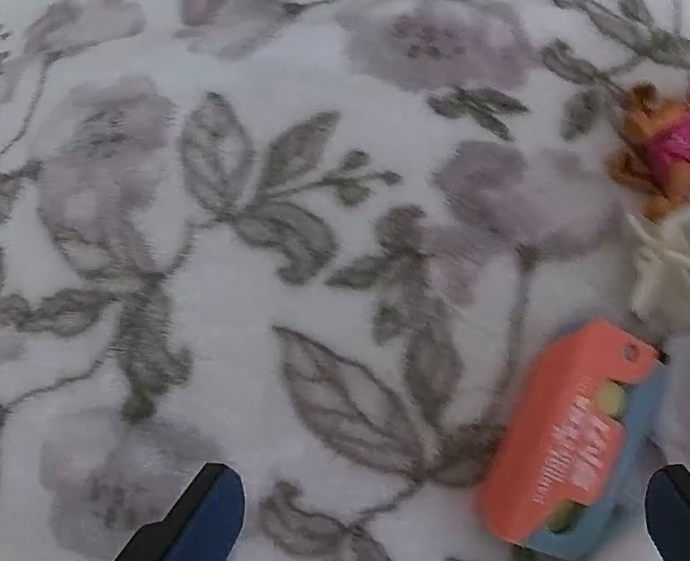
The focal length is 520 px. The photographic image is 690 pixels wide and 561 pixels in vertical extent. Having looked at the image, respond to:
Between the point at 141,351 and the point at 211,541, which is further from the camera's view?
the point at 141,351

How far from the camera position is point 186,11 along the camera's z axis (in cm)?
20.0

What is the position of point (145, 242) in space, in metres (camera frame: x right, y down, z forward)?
(-0.069, -0.014, 0.171)

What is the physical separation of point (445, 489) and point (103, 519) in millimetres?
113

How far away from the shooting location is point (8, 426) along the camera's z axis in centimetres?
15.5

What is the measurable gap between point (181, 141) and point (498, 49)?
4.99 inches

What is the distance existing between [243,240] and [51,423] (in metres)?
0.093

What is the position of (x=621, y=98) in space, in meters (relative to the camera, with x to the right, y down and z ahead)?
(0.110, -0.078, 0.183)

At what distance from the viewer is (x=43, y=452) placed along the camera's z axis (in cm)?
15.2

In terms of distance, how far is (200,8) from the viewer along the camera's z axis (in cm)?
20.0

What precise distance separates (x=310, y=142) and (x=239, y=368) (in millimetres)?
80

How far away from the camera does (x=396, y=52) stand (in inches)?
7.44

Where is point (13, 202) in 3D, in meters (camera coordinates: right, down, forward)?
(-0.135, -0.033, 0.178)

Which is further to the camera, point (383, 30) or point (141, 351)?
point (383, 30)

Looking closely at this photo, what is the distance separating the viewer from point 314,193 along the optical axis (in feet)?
0.568

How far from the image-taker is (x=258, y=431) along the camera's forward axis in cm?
15.3

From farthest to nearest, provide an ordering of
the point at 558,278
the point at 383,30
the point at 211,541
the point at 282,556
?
the point at 383,30, the point at 558,278, the point at 282,556, the point at 211,541

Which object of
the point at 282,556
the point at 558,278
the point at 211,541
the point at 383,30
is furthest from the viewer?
the point at 383,30

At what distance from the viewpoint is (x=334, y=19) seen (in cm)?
19.4

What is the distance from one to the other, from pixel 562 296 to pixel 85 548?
0.184 m

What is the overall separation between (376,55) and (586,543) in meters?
0.185

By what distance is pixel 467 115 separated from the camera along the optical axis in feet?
0.593

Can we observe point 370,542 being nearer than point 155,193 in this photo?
Yes
